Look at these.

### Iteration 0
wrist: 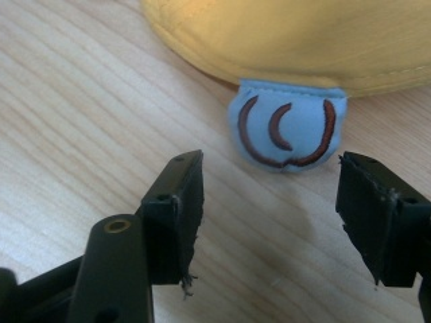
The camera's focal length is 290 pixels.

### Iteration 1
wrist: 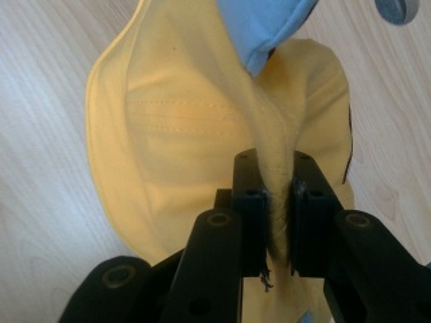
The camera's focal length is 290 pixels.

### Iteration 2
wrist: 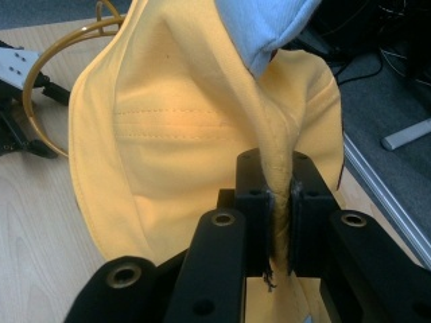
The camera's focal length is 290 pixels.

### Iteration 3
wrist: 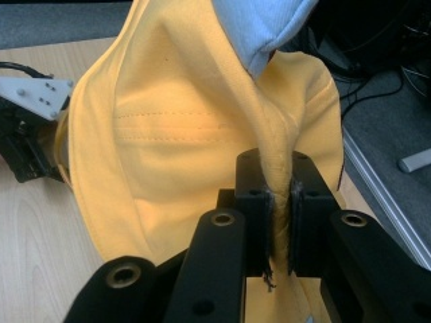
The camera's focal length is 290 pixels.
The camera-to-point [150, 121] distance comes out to 148 millimetres.
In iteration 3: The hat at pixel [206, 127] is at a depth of 133 millimetres.
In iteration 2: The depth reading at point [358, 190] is 481 millimetres.
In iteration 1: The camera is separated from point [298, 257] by 80 millimetres.
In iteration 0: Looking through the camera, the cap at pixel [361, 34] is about 79 millimetres away.
